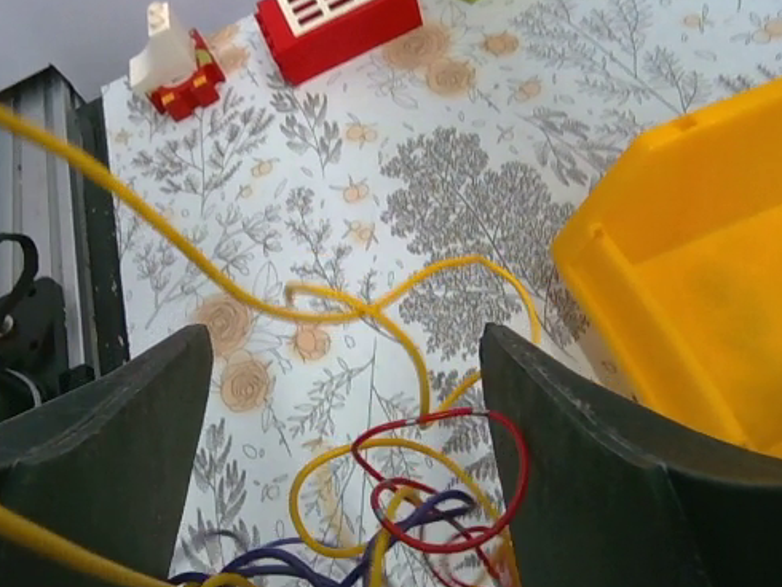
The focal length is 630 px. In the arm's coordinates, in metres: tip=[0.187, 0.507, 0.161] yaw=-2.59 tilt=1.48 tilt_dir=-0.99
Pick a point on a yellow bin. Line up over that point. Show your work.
Yellow bin: pixel (709, 257)
Going straight down, the gripper lands at: (445, 491)
Error right in the image ≈ 0.127 m
Error up in the image ≈ 0.090 m
Image right, in the arm's axes = (cos(yaw), sin(yaw)) = (cos(-2.59), sin(-2.59)) = (-0.852, -0.524)
Image up, in the arm's axes = (-sin(yaw), cos(yaw)) = (0.524, -0.852)
Move = error right * image right + error up * image up = 0.127 * (-0.852, -0.524) + 0.090 * (0.524, -0.852) = (-0.061, -0.143) m
Goal = tip + move = (0.187, 0.507) + (-0.061, -0.143) = (0.126, 0.364) m
Distance to move = sqrt((-0.061)^2 + (-0.143)^2) = 0.155 m
Lined up to begin with (within 0.02 m)? 0.155 >= 0.02, so no
